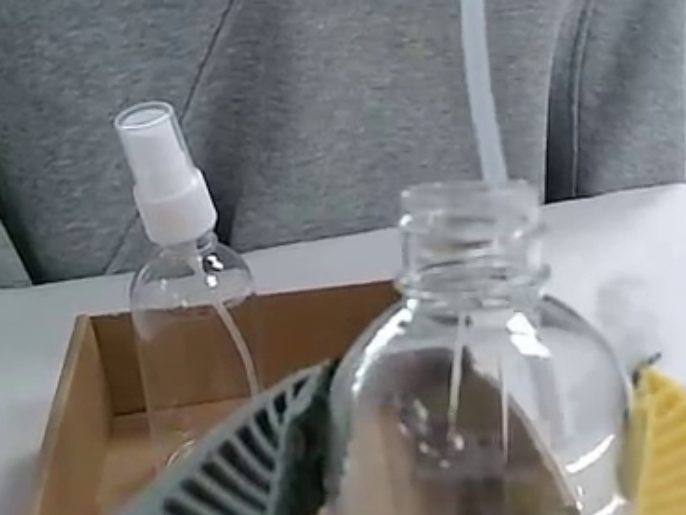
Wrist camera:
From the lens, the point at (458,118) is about 508mm away.
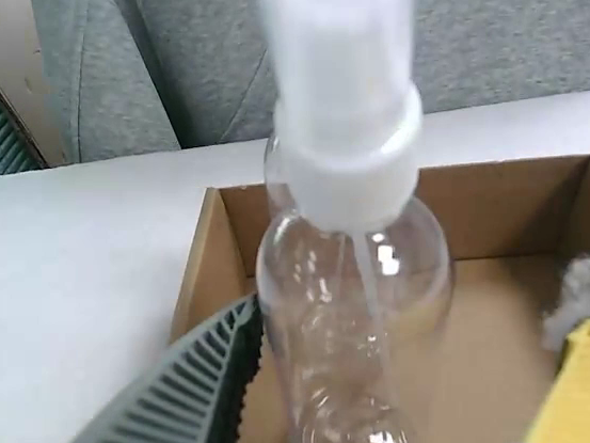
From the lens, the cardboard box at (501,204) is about 212mm away.
